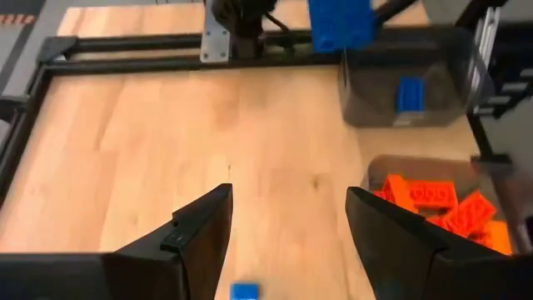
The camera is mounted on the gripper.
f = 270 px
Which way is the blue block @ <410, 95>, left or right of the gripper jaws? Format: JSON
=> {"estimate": "right"}
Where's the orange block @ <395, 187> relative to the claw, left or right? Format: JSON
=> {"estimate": "right"}
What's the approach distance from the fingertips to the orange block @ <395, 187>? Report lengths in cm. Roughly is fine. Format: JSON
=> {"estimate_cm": 21}
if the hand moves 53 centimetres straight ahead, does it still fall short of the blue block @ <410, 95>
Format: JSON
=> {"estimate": false}
